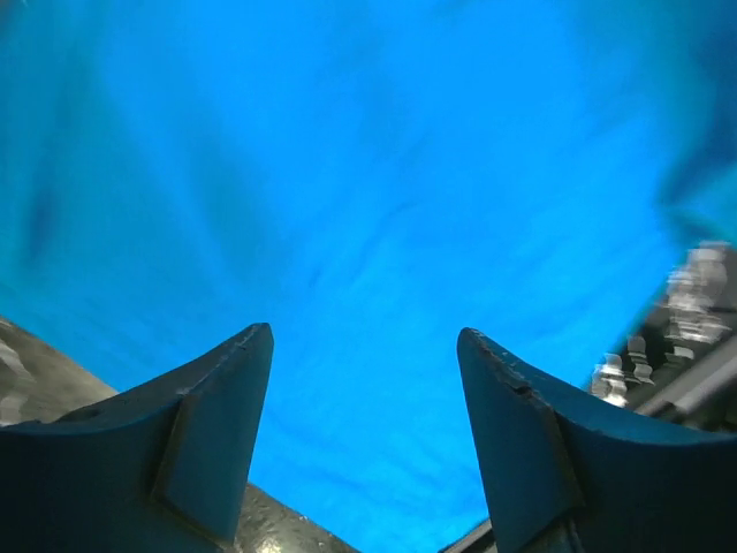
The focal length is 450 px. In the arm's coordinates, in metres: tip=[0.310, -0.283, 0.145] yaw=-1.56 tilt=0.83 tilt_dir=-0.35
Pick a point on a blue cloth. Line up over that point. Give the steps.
Blue cloth: pixel (369, 207)
Spot straight below the gripper: (291, 293)
Gap right in the image ≈ 0.047 m
Gap up in the image ≈ 0.051 m
Image right, in the arm's axes = (cos(yaw), sin(yaw)) = (cos(-1.56), sin(-1.56)) = (0.011, -1.000)
Image up, in the arm's axes = (-sin(yaw), cos(yaw)) = (1.000, 0.011)
Move = gap right × image right + gap up × image up = 0.047 × (0.011, -1.000) + 0.051 × (1.000, 0.011) = (0.052, -0.046) m
Target = tip + move = (0.310, -0.283) + (0.052, -0.046) = (0.362, -0.329) m
Length of the move = √(0.052² + (-0.046)²) = 0.069 m
Lined up before moving (within 0.02 m)? 0.069 ≥ 0.02, so no
